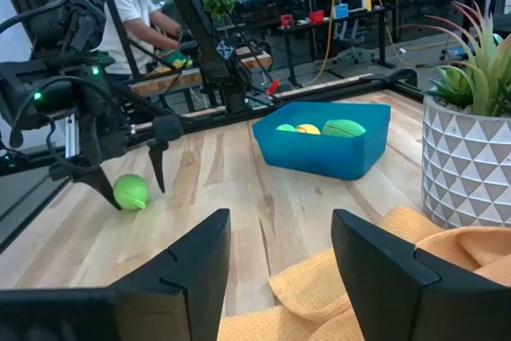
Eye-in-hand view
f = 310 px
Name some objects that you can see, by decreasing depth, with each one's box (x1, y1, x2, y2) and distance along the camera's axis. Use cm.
1. office chair: [332, 18, 369, 64], 451.2 cm
2. yellow toy: [295, 124, 321, 135], 48.0 cm
3. blue plastic bin: [253, 102, 391, 180], 39.7 cm
4. green succulent plant: [427, 68, 473, 107], 27.7 cm

